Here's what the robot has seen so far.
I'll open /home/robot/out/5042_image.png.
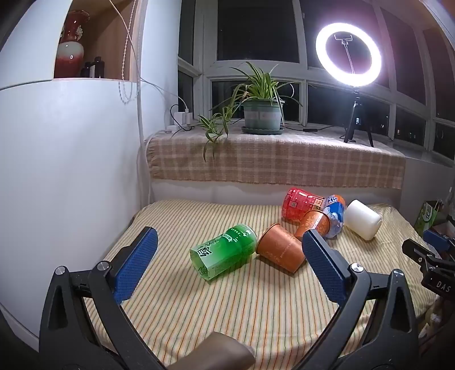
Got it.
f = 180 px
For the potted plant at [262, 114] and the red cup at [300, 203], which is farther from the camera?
The potted plant.

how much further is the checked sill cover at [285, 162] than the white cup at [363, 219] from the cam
6.2 inches.

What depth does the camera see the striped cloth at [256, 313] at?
8.0 inches.

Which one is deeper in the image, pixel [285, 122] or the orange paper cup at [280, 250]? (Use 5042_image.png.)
Pixel [285, 122].

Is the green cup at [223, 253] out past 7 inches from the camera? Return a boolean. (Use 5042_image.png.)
True

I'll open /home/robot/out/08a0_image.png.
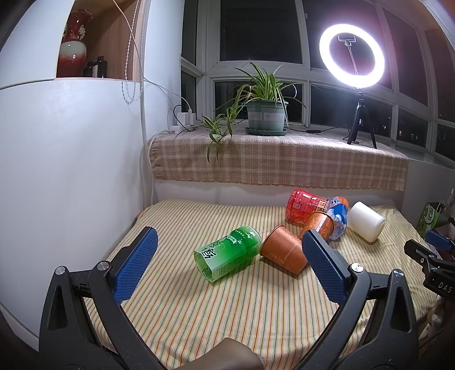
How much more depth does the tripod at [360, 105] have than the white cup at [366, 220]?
5.0 inches.

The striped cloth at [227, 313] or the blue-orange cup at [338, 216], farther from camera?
The blue-orange cup.

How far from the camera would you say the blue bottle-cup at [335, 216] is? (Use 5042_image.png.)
12.9 inches.

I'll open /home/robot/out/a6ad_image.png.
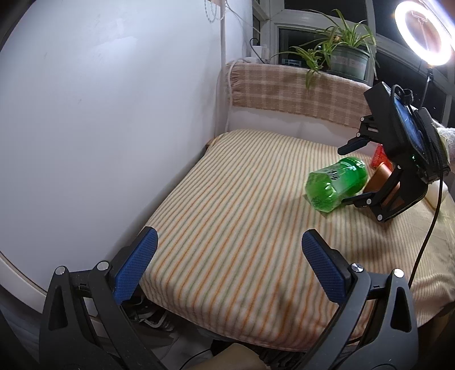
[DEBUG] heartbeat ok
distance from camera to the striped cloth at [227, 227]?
8.6 inches.

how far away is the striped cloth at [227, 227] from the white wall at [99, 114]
9.0 inches.

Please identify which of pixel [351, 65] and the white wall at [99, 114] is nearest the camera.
The white wall at [99, 114].

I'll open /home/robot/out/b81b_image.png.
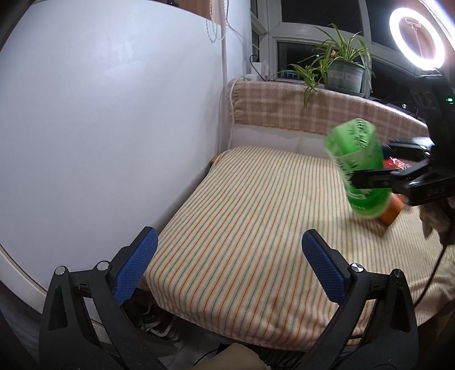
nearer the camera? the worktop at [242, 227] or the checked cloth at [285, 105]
The worktop.

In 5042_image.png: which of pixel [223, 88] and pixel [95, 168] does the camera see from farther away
Pixel [223, 88].

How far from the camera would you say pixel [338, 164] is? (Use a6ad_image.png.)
9.1 inches.

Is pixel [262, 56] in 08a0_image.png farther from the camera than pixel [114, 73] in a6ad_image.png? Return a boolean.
True

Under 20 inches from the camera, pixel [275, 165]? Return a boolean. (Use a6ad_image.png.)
True

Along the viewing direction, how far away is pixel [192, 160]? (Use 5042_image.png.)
20.1 inches.

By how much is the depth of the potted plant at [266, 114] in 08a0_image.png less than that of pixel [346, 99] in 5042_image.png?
18.4 inches.

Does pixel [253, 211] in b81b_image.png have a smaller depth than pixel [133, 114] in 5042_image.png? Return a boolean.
True

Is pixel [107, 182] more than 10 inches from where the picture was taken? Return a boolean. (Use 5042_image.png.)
True

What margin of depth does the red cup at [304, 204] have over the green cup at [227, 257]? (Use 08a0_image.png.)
4.5 inches.

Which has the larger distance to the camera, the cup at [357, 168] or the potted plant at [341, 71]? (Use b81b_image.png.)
The potted plant.

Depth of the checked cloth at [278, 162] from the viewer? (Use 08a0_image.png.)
18.7 inches.

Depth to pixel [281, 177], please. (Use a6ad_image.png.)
11.9 inches.

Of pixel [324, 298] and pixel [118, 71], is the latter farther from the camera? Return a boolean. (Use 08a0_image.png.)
True

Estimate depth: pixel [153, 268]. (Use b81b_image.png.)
7.8 inches.

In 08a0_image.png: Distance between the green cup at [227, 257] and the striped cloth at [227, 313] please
3.7 inches.

